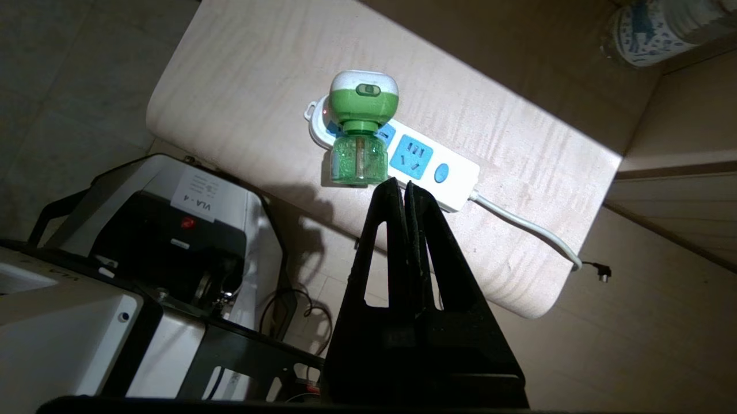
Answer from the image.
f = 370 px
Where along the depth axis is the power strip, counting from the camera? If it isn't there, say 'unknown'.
That's 37.0 cm.
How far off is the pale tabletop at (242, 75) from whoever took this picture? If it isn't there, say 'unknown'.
About 38.6 cm from the camera.
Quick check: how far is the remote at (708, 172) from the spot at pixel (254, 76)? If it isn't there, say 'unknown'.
unknown
